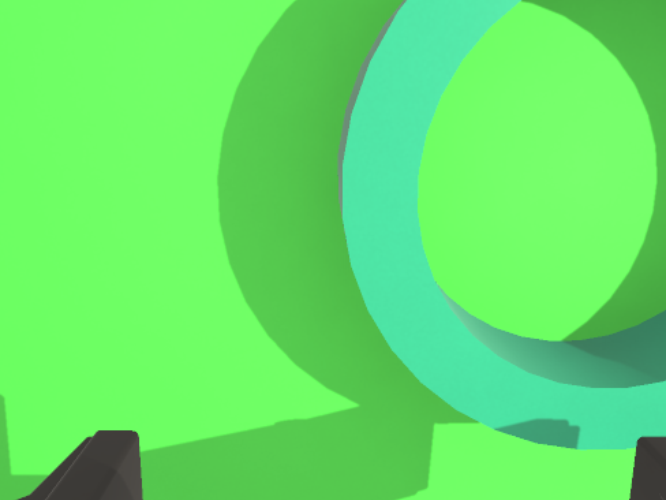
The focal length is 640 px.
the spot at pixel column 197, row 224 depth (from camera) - 5.4 in
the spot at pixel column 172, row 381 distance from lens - 5.7 in
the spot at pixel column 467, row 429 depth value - 5.9 in
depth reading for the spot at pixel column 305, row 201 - 5.4 in
